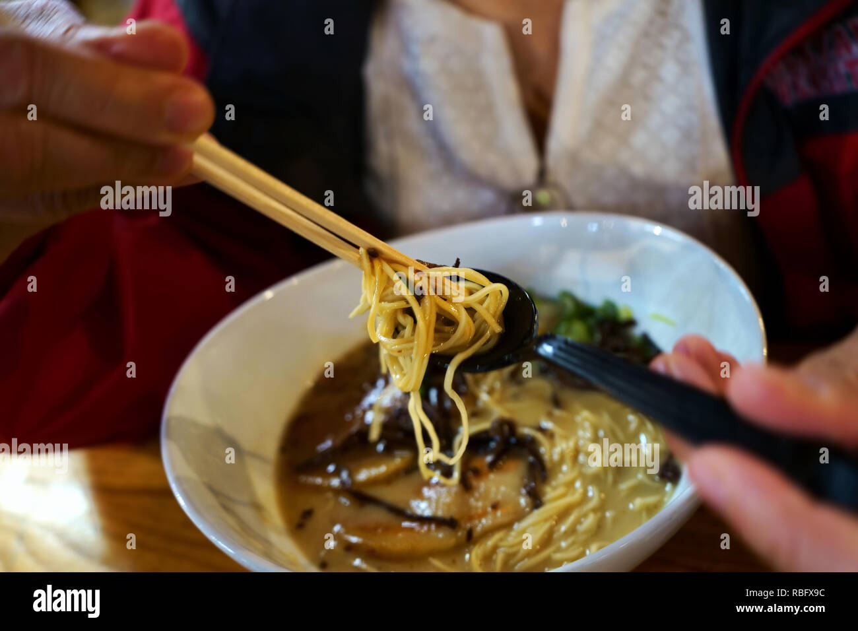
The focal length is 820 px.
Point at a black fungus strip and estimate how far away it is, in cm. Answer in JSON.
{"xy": [402, 511], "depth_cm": 30.7}
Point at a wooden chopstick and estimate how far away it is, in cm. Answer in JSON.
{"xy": [288, 205], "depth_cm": 26.2}
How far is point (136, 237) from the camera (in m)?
0.36
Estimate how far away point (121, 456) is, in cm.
34.1
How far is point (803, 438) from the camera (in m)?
0.17
